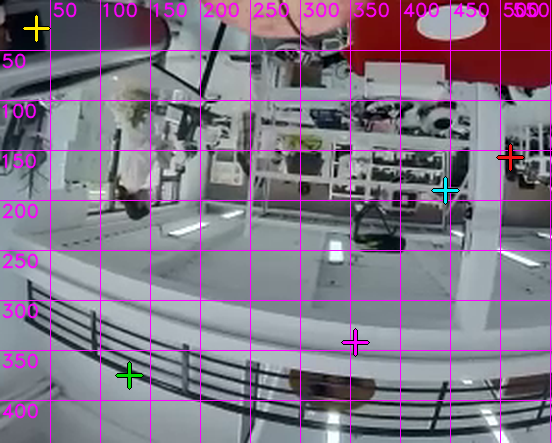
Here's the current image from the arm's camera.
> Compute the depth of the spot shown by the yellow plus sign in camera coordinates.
0.08 meters.
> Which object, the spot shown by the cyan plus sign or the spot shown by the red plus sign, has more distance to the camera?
The spot shown by the red plus sign.
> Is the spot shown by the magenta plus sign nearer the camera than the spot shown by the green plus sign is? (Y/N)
Y.
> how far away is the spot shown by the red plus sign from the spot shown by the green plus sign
8.27 meters.
